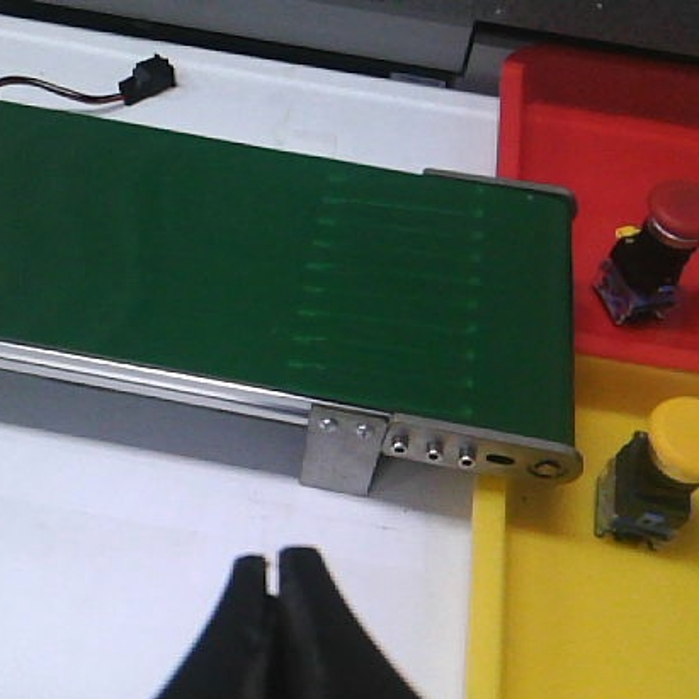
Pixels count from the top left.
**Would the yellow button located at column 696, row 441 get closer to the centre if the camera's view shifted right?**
yes

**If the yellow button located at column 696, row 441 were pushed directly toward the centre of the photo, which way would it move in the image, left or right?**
left

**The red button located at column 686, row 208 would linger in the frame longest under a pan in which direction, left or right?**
right

